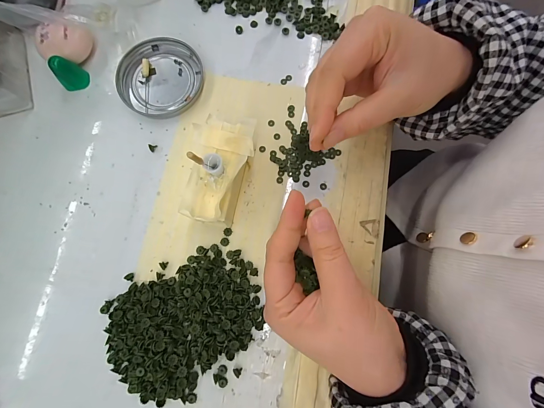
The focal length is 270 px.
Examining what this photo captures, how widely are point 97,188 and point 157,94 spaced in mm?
103

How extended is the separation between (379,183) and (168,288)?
0.655ft

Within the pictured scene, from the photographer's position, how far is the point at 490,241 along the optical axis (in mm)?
196

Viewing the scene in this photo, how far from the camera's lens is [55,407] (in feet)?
0.708

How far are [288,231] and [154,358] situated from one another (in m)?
0.144

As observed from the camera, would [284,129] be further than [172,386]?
Yes

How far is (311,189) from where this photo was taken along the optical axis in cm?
24.2

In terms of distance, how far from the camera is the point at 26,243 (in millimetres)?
240

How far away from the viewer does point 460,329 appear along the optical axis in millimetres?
197

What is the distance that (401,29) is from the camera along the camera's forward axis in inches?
6.66

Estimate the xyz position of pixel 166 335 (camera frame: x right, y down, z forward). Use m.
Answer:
(-0.081, 0.102, 0.212)

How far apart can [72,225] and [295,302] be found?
8.11 inches

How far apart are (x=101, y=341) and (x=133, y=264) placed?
0.063 meters

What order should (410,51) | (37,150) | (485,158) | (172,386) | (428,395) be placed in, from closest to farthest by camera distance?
(428,395)
(410,51)
(172,386)
(485,158)
(37,150)

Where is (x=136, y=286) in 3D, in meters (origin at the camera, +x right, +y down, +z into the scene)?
(-0.112, 0.068, 0.227)

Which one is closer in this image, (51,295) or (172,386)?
(172,386)

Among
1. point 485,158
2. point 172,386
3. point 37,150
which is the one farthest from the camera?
point 37,150

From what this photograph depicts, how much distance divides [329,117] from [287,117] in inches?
3.41

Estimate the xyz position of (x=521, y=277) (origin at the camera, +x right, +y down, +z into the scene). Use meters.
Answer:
(0.160, 0.047, 0.176)

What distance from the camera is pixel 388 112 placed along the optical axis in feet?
0.597

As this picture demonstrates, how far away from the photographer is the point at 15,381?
0.718 feet

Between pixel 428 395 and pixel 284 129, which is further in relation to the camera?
pixel 284 129

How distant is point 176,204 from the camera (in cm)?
24.2
